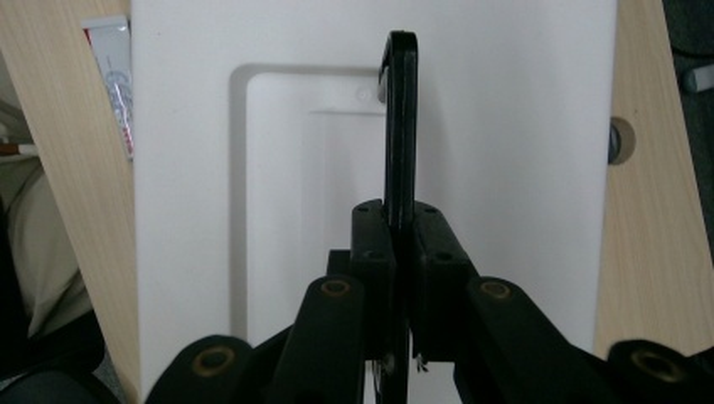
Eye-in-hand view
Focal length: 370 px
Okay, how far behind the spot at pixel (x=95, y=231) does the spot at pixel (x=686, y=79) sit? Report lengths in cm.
about 76.2 centimeters
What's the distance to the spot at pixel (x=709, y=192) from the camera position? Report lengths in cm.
about 112.4 centimeters
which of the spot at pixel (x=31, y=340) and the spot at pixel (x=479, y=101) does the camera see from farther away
the spot at pixel (x=31, y=340)
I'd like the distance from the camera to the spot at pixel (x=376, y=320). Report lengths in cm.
about 7.8 centimeters
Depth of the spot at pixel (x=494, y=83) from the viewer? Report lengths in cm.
about 15.0 centimeters
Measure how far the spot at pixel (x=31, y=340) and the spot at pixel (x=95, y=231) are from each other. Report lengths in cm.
about 22.5 centimeters
